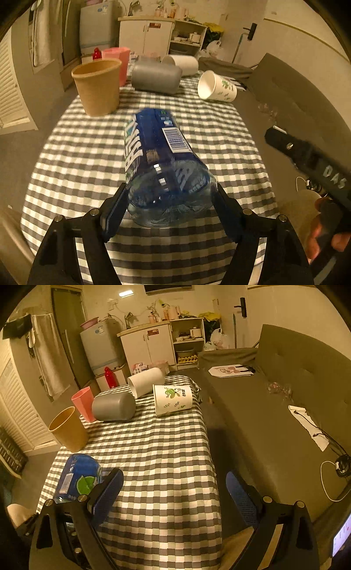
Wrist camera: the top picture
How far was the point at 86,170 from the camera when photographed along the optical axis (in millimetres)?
151

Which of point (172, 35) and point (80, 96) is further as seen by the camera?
point (172, 35)

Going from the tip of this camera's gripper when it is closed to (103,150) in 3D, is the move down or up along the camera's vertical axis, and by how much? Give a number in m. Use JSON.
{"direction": "up", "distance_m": 0.035}

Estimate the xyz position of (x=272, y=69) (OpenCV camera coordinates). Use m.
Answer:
(0.843, -0.666, 0.718)

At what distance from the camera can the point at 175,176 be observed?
0.086 m

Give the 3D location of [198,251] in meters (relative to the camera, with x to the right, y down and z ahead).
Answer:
(0.030, 0.110, 0.113)

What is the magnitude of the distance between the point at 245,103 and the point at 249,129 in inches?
12.33

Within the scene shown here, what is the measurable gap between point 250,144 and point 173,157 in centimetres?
20.8

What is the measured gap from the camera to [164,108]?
0.836ft

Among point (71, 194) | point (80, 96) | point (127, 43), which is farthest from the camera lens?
point (127, 43)

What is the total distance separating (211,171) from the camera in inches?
7.18

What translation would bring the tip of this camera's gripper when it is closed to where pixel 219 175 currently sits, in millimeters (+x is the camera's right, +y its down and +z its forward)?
(71, 2, 49)

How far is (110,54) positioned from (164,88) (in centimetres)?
14.4

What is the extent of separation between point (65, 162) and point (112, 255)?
140 millimetres

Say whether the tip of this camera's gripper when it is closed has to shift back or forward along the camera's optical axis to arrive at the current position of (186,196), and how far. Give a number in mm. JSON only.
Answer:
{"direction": "back", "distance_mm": 47}

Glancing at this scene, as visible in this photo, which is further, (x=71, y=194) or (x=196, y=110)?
(x=196, y=110)

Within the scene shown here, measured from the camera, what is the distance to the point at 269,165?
0.488 meters

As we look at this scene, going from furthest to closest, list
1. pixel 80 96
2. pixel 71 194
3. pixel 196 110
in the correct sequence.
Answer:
pixel 196 110
pixel 80 96
pixel 71 194

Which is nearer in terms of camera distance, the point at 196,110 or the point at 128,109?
the point at 128,109

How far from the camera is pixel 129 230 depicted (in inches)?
4.69

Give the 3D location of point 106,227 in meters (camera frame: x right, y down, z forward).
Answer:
(-0.037, 0.045, 0.062)

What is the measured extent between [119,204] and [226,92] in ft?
1.006

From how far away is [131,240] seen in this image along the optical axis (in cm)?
11.1

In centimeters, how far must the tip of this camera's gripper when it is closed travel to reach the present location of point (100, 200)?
8.4

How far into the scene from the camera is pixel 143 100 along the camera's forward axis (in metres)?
0.262

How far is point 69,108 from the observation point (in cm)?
21.8

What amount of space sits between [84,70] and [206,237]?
0.319 m
